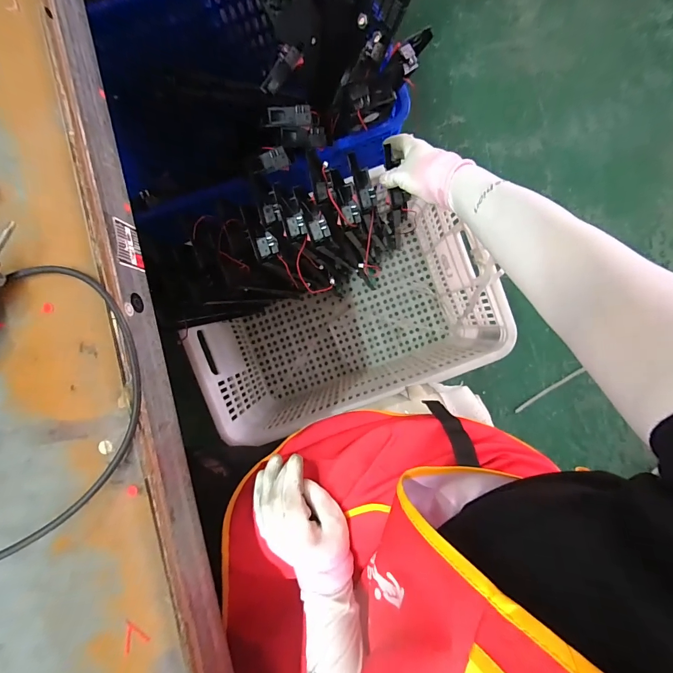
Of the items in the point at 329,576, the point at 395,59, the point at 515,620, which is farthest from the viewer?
the point at 395,59

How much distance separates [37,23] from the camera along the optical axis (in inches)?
11.12

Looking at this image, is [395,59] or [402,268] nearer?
[395,59]

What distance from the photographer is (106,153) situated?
32.8cm

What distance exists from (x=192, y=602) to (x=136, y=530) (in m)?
0.09

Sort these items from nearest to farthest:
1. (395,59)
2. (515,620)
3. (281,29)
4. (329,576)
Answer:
1. (515,620)
2. (329,576)
3. (395,59)
4. (281,29)

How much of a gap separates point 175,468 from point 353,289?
0.78 m

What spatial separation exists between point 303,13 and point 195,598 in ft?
3.37

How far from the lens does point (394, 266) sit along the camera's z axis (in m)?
1.04

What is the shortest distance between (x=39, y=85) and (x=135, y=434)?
0.29 m

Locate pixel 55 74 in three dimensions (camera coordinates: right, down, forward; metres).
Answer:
(-0.226, -0.211, 0.284)

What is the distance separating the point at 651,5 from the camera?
3.324 ft

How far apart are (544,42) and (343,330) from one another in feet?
3.38

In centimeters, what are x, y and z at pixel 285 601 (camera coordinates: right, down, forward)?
(-6.7, 34.7, 46.2)

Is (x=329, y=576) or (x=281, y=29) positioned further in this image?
(x=281, y=29)

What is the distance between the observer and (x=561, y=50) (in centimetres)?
103.5

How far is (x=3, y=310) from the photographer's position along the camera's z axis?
28.7 centimetres

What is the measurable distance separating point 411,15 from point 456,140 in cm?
39.1

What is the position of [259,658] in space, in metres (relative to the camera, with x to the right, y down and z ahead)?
(-0.101, 0.421, 0.461)

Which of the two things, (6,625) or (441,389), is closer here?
(6,625)

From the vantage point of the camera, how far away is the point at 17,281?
0.934 ft

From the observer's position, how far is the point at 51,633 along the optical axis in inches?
11.69

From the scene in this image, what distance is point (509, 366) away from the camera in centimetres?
101.6
